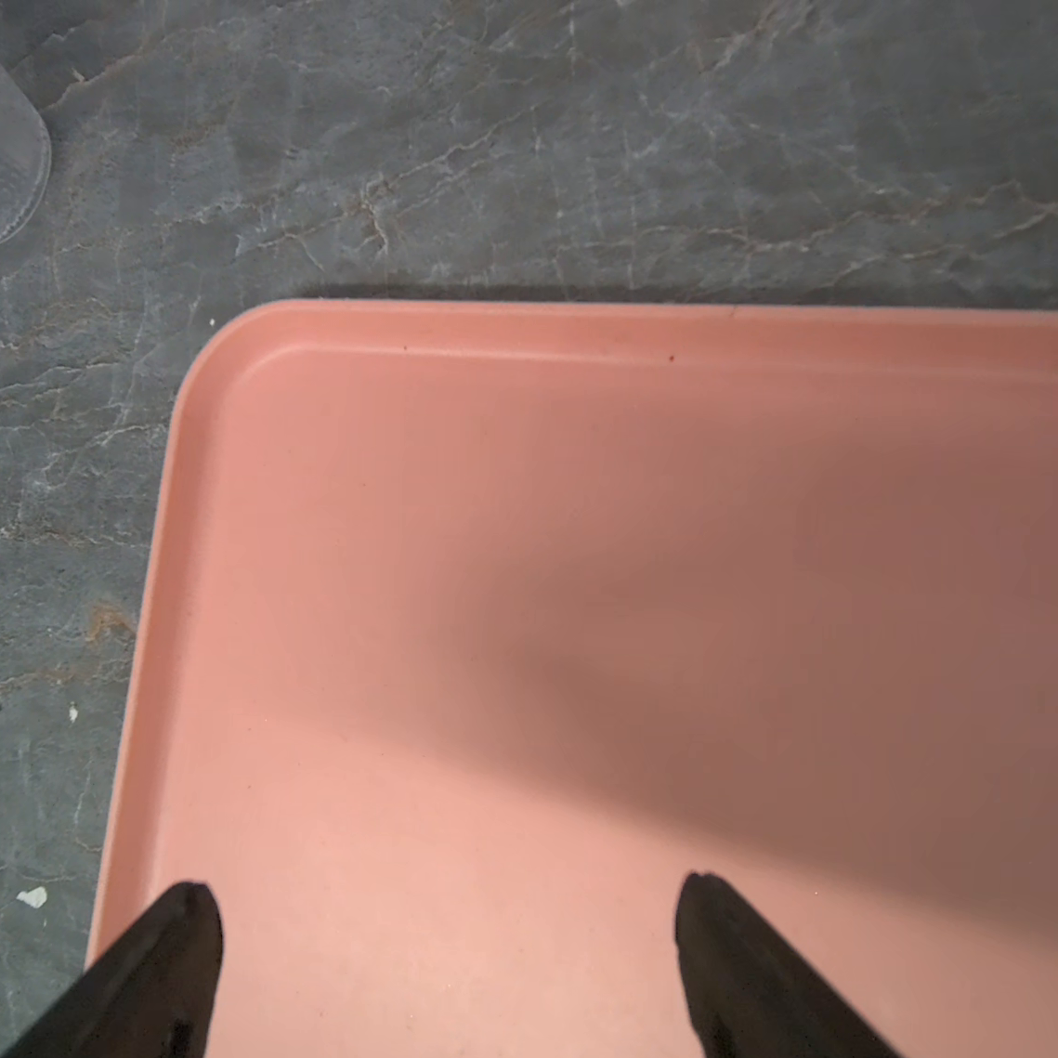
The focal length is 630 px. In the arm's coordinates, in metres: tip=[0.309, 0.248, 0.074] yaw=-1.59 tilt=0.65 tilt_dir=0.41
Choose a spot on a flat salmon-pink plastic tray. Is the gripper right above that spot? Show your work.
Flat salmon-pink plastic tray: pixel (732, 578)
Spot straight below the gripper: (515, 801)
Error right in the picture ≈ 0.052 m
Error up in the picture ≈ 0.050 m
Picture right, in the arm's axes = (cos(yaw), sin(yaw)) = (cos(-1.59), sin(-1.59)) = (-0.019, -1.000)
Picture up, in the arm's axes = (-sin(yaw), cos(yaw)) = (1.000, -0.019)
Move = error right × picture right + error up × picture up = 0.052 × (-0.019, -1.000) + 0.050 × (1.000, -0.019) = (0.049, -0.053) m
Goal = tip + move = (0.309, 0.248) + (0.049, -0.053) = (0.358, 0.195) m
Length of the move = √(0.049² + (-0.053)²) = 0.072 m
Lined up (within 0.02 m)? 0.072 ≥ 0.02, so no
